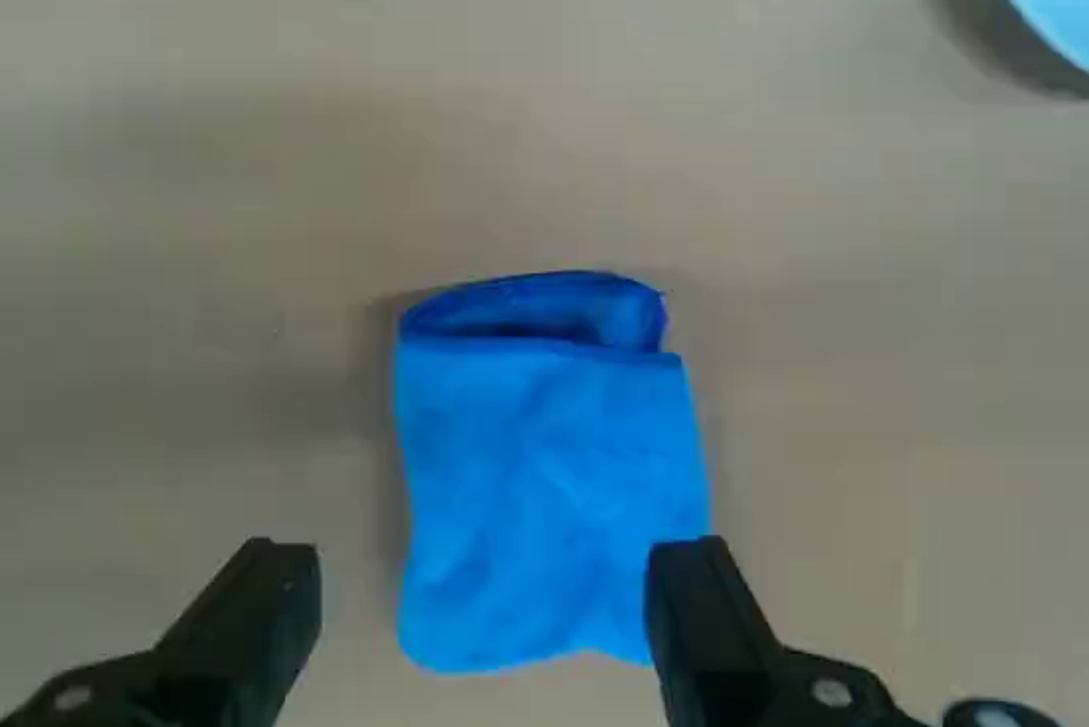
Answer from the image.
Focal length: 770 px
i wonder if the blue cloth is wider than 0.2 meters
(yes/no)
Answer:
no
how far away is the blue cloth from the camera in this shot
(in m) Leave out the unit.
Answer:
0.262
